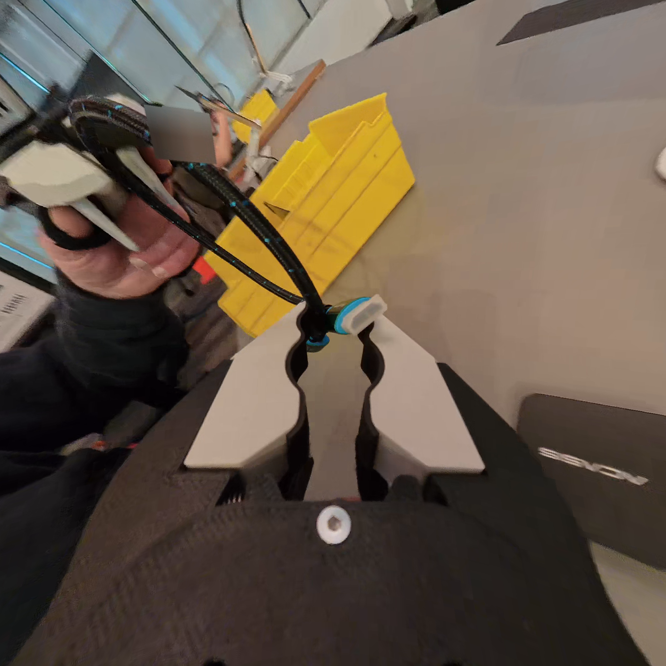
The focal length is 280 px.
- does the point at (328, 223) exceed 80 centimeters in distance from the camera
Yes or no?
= no
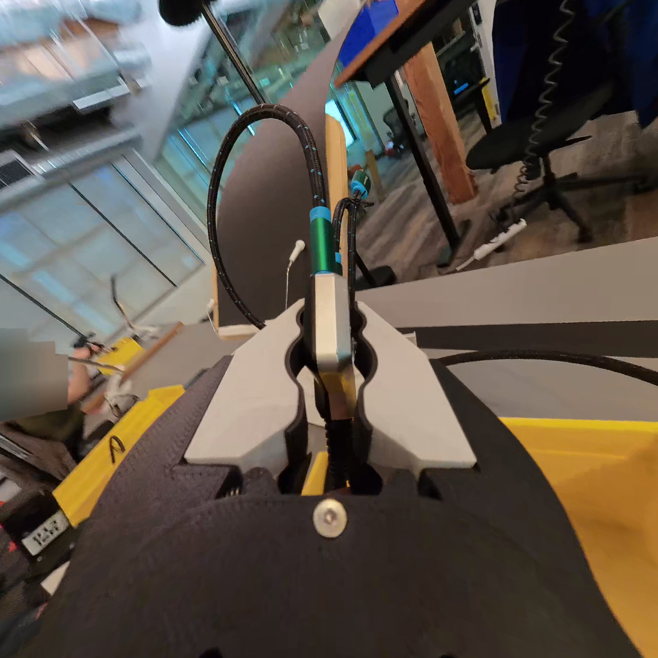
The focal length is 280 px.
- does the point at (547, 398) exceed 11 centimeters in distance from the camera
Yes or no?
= yes
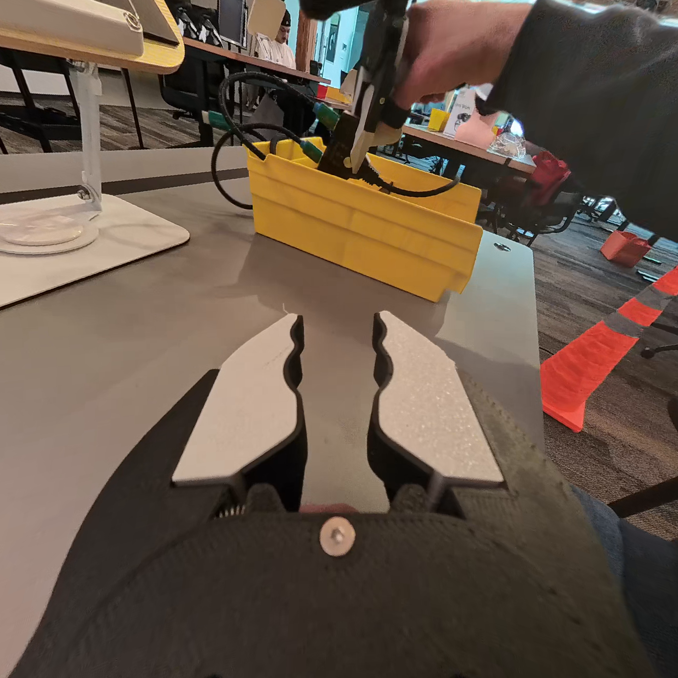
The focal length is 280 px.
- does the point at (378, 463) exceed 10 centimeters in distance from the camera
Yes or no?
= no
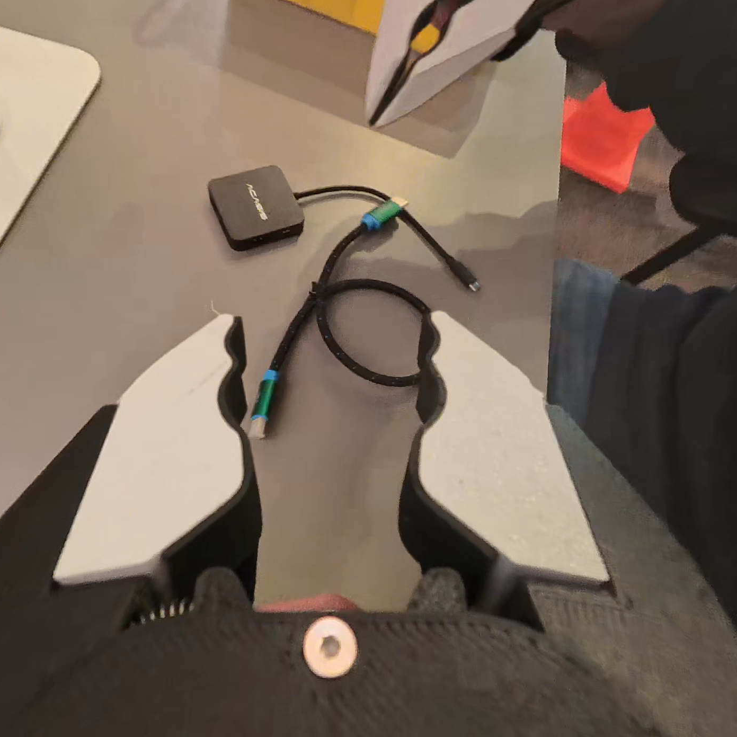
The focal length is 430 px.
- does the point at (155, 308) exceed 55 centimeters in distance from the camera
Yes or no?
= no
